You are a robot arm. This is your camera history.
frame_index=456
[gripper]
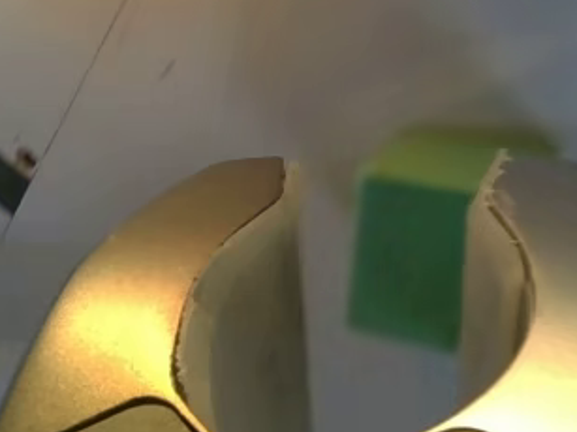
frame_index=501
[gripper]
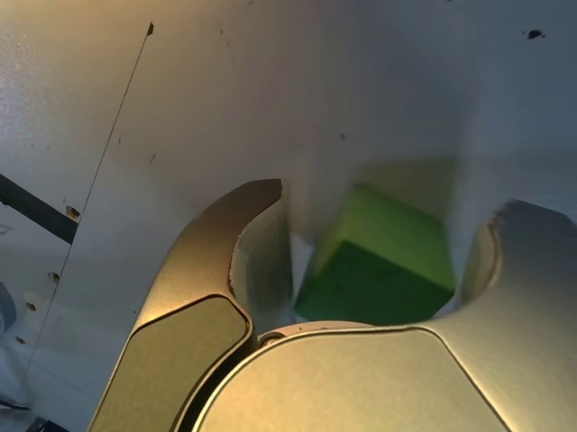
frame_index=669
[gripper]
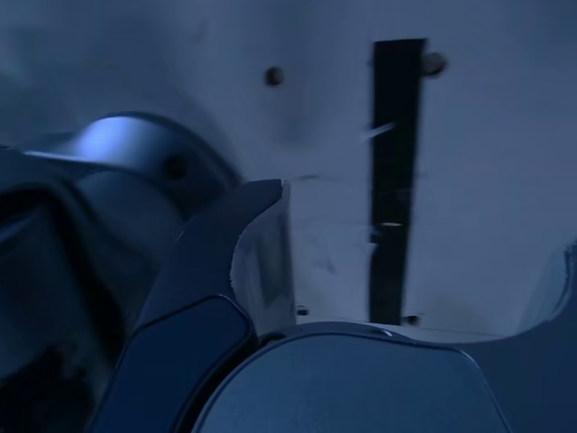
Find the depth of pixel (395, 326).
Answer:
approximately 0.208 m
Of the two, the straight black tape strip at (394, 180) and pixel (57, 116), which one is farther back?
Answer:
pixel (57, 116)
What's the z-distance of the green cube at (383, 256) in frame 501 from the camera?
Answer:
approximately 0.102 m
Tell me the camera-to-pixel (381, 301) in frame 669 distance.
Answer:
approximately 0.201 m
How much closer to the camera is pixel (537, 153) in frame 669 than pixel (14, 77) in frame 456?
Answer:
0.092 m
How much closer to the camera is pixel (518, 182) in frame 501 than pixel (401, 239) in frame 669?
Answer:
0.058 m
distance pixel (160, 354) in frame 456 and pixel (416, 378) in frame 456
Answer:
approximately 0.153 m
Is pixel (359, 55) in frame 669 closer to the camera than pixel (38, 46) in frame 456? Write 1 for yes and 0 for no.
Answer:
1
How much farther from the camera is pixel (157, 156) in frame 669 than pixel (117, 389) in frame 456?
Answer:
0.095 m
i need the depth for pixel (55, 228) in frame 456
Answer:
approximately 0.254 m
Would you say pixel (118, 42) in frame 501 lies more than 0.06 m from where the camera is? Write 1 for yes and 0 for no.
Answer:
1
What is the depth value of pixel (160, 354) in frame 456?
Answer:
approximately 0.079 m
